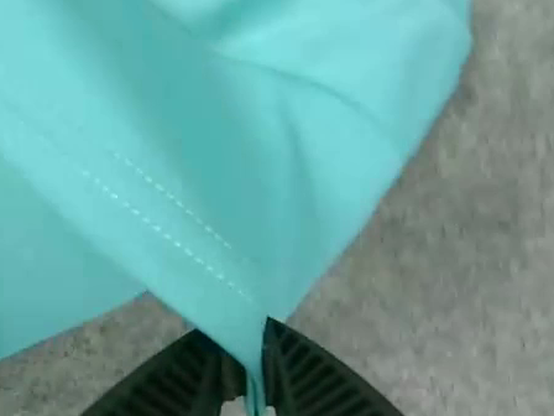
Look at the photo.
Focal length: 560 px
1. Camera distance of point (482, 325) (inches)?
Estimated at 12.2 inches.
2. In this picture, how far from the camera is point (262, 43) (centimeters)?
The depth is 21.9 centimeters.
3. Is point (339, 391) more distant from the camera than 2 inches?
Yes.
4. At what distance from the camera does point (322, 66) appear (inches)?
It's roughly 8.6 inches from the lens.
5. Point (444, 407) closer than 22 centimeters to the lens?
No.
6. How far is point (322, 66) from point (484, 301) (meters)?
approx 0.169 meters
